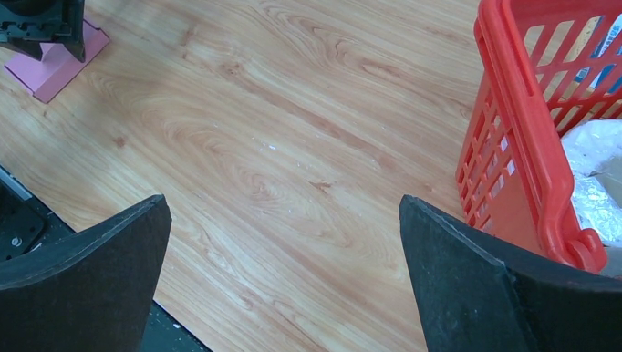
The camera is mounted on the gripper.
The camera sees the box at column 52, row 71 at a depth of 0.50 metres.
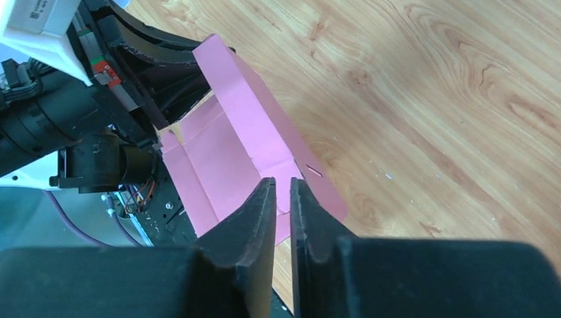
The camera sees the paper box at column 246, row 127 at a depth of 0.22 metres.
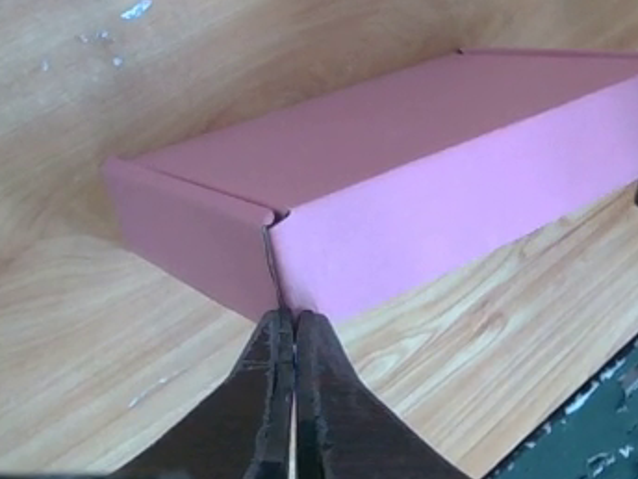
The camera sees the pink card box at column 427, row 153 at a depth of 0.16 metres.
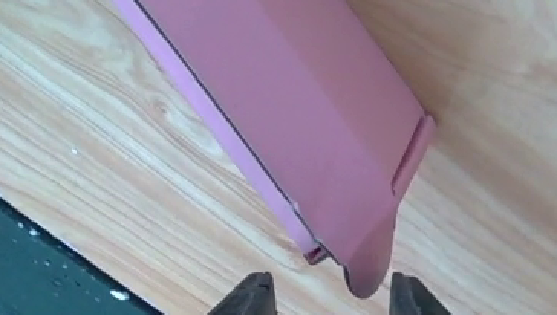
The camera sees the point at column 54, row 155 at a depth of 0.26 metres.
